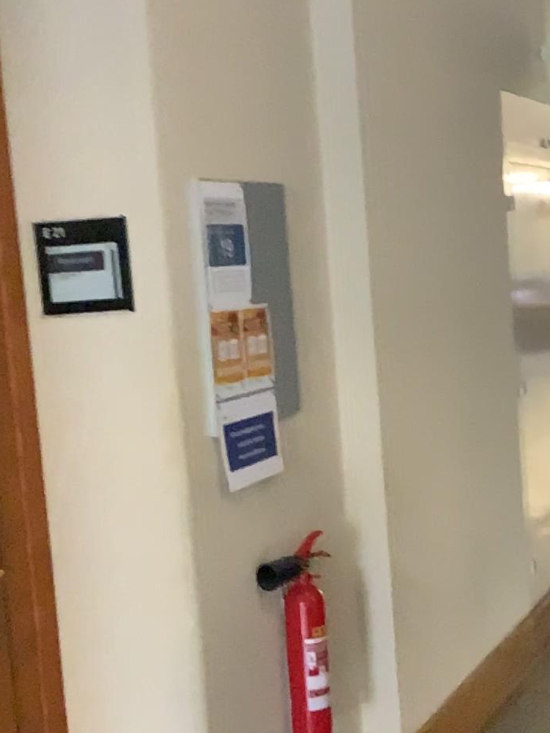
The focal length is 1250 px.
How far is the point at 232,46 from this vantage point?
3.13 meters

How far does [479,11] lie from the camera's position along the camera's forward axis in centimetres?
455

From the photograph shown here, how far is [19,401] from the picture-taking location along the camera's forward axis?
2.84 m

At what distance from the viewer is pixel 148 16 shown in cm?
274

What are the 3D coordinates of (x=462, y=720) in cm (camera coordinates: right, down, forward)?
(61, 115, 405)

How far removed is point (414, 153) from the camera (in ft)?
12.9

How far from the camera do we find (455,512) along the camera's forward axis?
13.6 feet

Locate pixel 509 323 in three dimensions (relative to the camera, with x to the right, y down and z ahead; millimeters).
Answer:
(914, -165, 4852)

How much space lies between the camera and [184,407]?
9.40 feet

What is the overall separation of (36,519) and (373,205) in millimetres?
1393

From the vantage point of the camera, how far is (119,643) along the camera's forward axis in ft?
9.44

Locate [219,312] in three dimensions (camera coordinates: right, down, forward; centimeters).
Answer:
(-13, -13, 302)

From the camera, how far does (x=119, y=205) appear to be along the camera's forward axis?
2.79 meters
